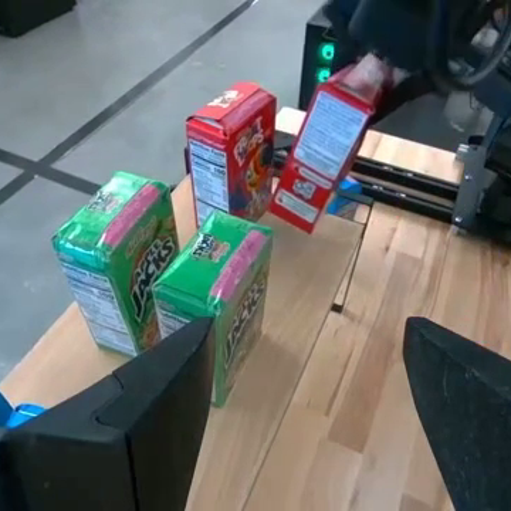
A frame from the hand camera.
If air were blown at the green cereal box seen at (115,242) from the outside inward toward the photo's middle, which way would the green cereal box seen at (115,242) be pushed, right or left?
right

Starting from the middle of the photo, should the arm slide left or right to touch the green cereal box seen at (115,242)?
left

